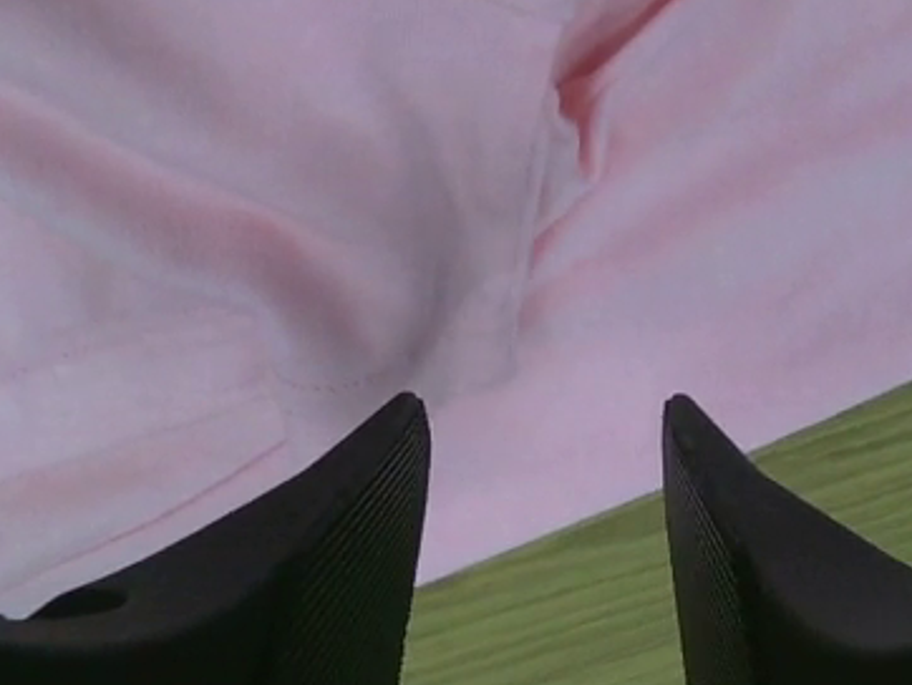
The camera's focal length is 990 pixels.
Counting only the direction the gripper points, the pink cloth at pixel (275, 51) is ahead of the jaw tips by 70 millimetres.
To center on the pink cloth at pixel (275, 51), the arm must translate left.
